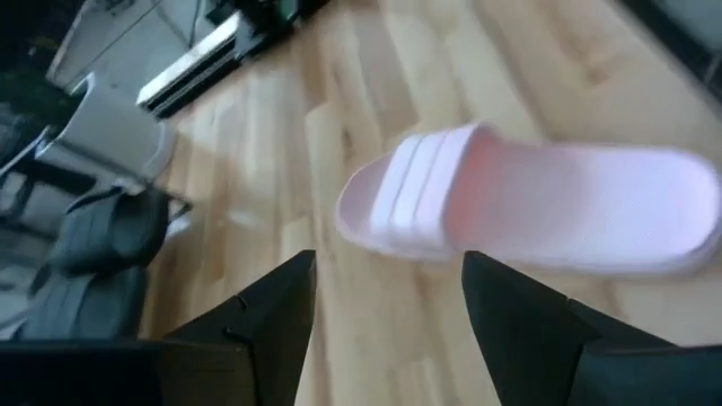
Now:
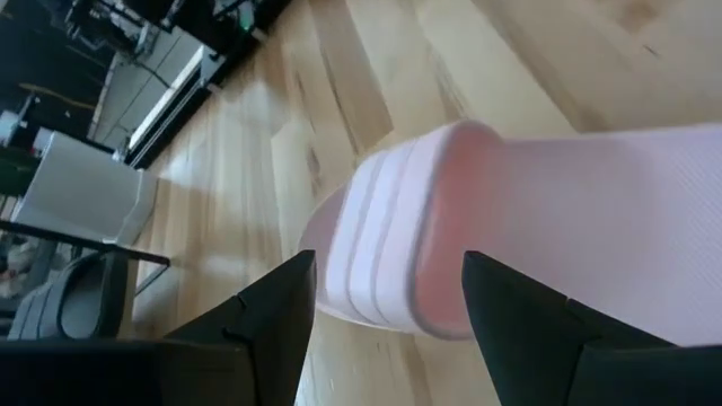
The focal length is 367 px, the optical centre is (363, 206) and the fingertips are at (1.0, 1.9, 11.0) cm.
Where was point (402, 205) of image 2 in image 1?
[434, 180]
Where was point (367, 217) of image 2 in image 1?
[405, 184]
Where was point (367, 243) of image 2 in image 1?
[405, 202]
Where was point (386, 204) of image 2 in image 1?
[423, 178]
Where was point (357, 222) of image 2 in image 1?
[398, 188]
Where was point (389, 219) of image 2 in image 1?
[423, 188]
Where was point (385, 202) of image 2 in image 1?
[423, 176]
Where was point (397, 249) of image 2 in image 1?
[430, 209]
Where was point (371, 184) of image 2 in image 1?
[410, 161]
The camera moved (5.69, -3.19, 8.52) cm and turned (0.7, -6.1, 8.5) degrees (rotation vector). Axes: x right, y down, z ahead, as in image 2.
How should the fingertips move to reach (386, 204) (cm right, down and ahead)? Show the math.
In image 1: (423, 178)
Lens distortion: small
With the camera's turn undone = (423, 178) rotated by (-0.7, 6.1, -8.5) degrees = (459, 170)
Shift in x = 459 - 386 = 73 px
Pixels from centre = 459 - 363 = 96 px
Depth = (focal length · move right - pixels from centre · move ahead) / shift = (367 · 5.69 - 96 · 8.52) / 73 = (2088.23 - 817.92) / 73 = 1270.31 / 73 = 17.4 cm
Right of the camera = (x - centre x) · depth / focal length = (386 - 363) · 17.4 / 367 = 1.1 cm
Down from the camera = (y - centre y) · depth / focal length = (204 - 206) · 17.4 / 367 = -0.1 cm
Offset = (right, down, depth) - fingertips = (1.1, -0.1, 17.4) - (1.0, 1.9, 11.0) = (0.1, -2.0, 6.4) cm
Would the fingertips close on that exact spot? no
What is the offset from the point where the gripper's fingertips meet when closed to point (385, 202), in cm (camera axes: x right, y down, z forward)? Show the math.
In image 1: (423, 176)
Lens distortion: small
With the camera's turn undone = (423, 176) rotated by (-0.7, 6.1, -8.5) degrees = (459, 168)
Shift in x = 459 - 385 = 74 px
Pixels from centre = 459 - 363 = 96 px
Depth = (focal length · move right - pixels from centre · move ahead) / shift = (367 · 5.69 - 96 · 8.52) / 74 = (2088.23 - 817.92) / 74 = 1270.31 / 74 = 17.2 cm
Right of the camera = (x - centre x) · depth / focal length = (385 - 363) · 17.2 / 367 = 1.0 cm
Down from the camera = (y - centre y) · depth / focal length = (202 - 206) · 17.2 / 367 = -0.2 cm
Offset = (right, down, depth) - fingertips = (1.0, -0.2, 17.2) - (1.0, 1.9, 11.0) = (0.0, -2.1, 6.2) cm
Would the fingertips close on that exact spot? no
